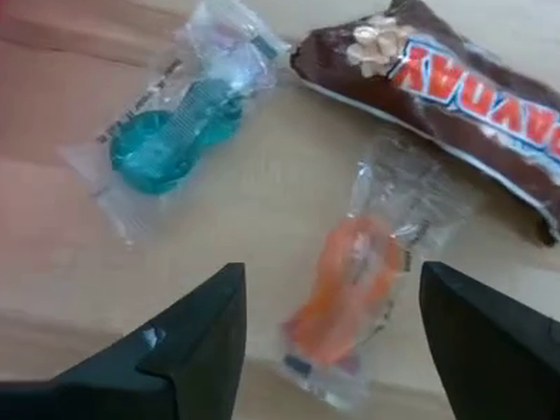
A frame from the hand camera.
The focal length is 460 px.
[request] Give me the direct distance from the blue sweet at (176, 135) to the brown bar at (461, 105). Roughly is fine. Reply in plain English.
[reply] The direct distance between the blue sweet at (176, 135) and the brown bar at (461, 105) works out to 3 in.
[request] Work out how far the blue sweet at (176, 135) is from the camera's viewpoint. Roughly is fine. Reply in plain English.
[reply] Measured from the camera, the blue sweet at (176, 135) is 5 in away.
[request] The orange wrapped sweet at (356, 275) is how far from the camera? Roughly is fine. Reply in plain English.
[reply] The orange wrapped sweet at (356, 275) lies at roughly 6 in from the camera.
[request] Say whether the brown bar at (461, 105) sits closer to the lens than point (185, 341) does. Return a boolean.
[reply] false
